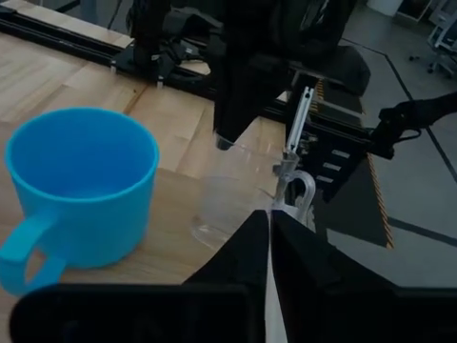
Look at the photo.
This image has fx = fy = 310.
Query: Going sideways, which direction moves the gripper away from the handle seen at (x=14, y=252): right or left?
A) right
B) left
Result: A) right
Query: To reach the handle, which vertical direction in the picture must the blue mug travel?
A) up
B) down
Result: B) down
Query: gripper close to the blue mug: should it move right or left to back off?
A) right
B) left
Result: A) right
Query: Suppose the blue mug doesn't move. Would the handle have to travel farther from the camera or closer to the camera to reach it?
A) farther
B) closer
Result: A) farther
